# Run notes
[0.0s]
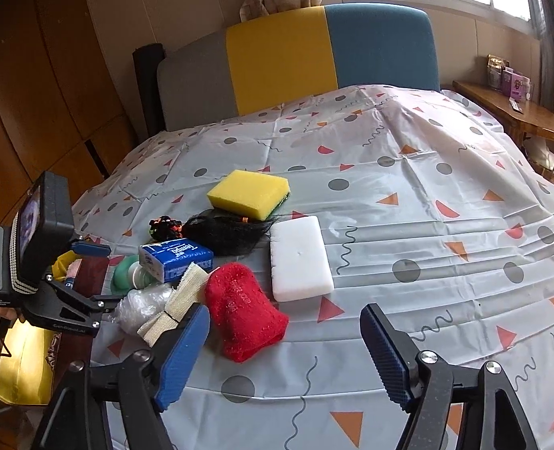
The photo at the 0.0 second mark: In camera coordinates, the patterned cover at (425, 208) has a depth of 27.6 cm.
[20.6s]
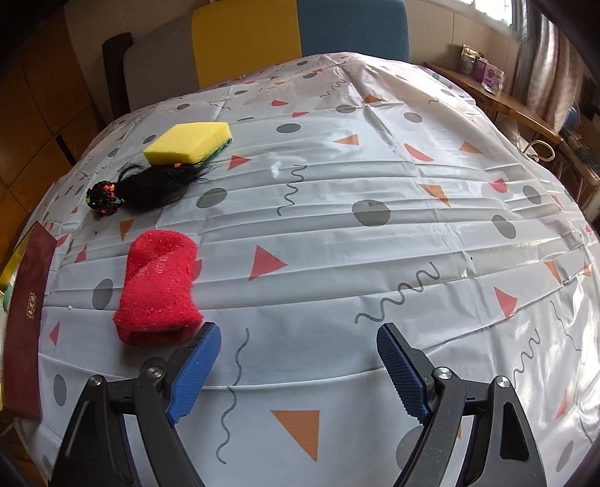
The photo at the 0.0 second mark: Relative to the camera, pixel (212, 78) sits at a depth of 82.2 cm.
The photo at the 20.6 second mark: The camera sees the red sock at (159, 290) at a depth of 11.7 cm.
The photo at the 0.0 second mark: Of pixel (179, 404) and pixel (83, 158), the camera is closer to pixel (179, 404).
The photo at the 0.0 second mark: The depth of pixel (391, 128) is 40.9 cm.
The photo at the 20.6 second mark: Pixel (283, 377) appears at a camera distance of 11.6 cm.
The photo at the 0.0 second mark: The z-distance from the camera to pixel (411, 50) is 58.5 cm.
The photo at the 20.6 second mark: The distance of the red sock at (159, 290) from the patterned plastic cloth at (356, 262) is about 12.5 cm.
